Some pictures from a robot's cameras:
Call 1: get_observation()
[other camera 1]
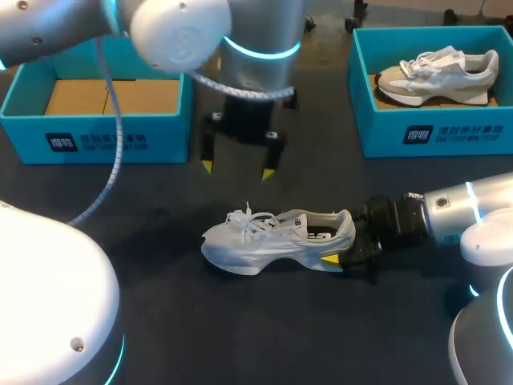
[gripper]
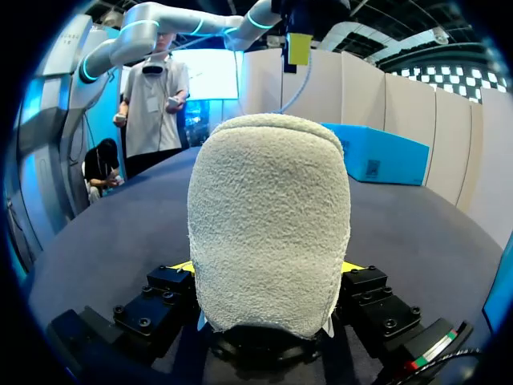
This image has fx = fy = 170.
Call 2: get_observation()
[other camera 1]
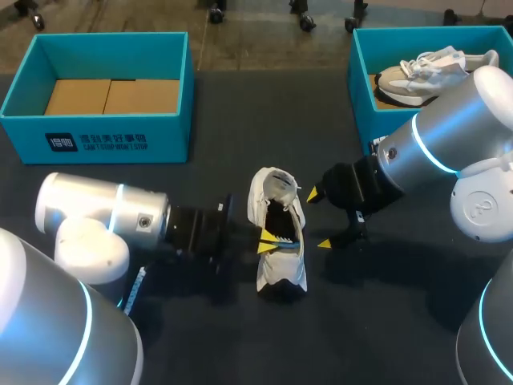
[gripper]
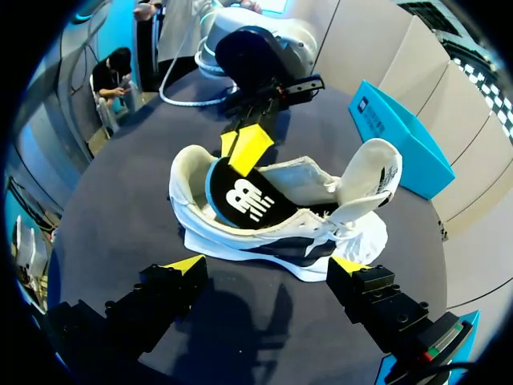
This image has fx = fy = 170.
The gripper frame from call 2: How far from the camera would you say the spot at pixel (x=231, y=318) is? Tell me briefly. 0.16 meters from the camera.
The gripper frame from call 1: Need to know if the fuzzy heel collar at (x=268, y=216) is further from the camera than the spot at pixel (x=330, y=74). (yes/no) No.
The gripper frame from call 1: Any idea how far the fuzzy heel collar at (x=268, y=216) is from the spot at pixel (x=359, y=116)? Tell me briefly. About 2.10 meters, straight-line.
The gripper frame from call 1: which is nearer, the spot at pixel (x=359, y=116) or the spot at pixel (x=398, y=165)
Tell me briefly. That would be the spot at pixel (x=398, y=165).
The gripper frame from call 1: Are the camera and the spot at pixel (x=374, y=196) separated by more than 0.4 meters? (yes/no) No.
